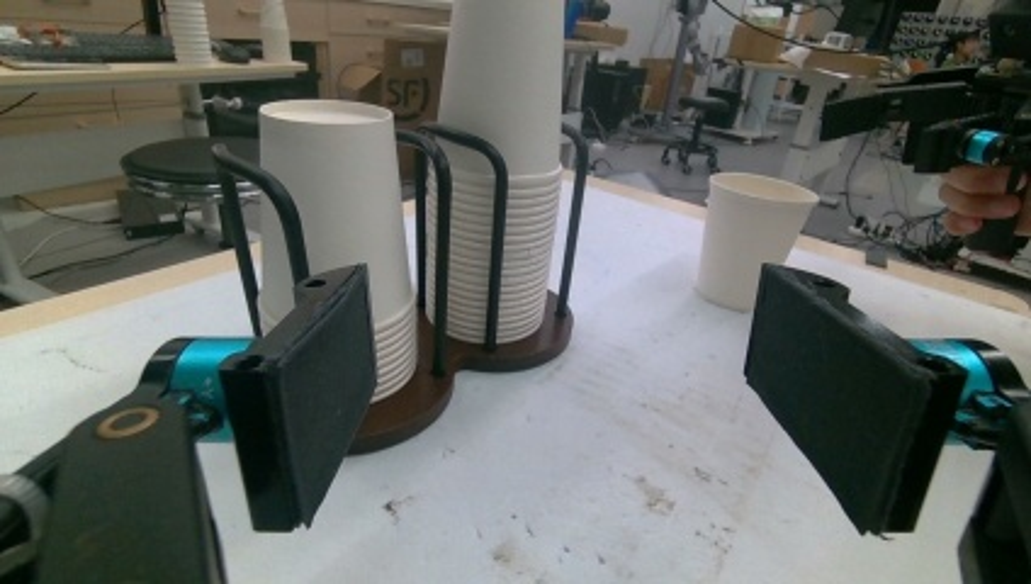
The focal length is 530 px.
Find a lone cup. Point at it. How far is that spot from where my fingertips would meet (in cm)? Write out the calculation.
Where the fingertips would meet: pixel (564, 320), depth ≈ 11.2 cm
Lone cup: pixel (752, 239), depth ≈ 37.4 cm
Forward = object depth − fingertip depth = 37.4 − 11.2 = 26.2 cm
Right of the fingertips ≈ 15.9 cm
Down from the fingertips ≈ -4.2 cm
Distance = √(forward² + right² + down²) = √(26.2² + 15.9² + (-4.2)²) = 30.9 cm
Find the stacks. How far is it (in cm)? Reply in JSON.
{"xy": [334, 208], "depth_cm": 21.2}
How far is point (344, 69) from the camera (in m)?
2.525
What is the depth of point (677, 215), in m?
0.606
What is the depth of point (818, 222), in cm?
272.6
